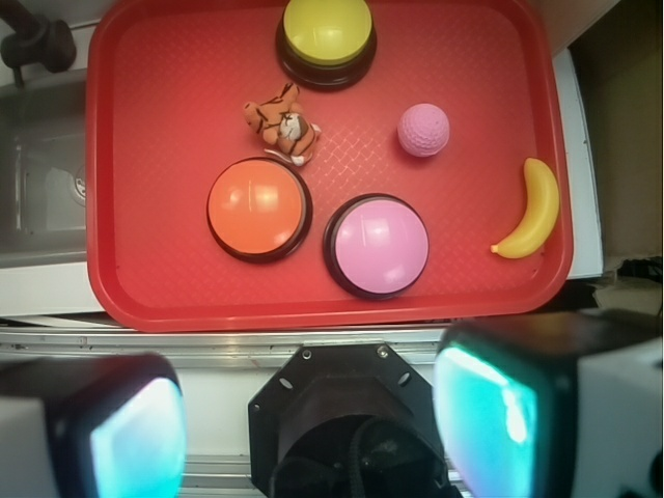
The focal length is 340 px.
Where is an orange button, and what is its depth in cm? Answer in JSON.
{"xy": [259, 206], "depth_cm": 26.1}
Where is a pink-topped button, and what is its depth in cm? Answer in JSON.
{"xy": [379, 245], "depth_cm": 26.1}
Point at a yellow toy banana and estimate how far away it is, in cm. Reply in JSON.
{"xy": [531, 210], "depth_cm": 28.4}
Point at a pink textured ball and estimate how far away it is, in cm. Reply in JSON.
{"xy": [423, 131], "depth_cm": 25.9}
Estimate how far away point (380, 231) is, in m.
0.261
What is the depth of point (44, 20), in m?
0.265
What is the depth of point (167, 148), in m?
0.293
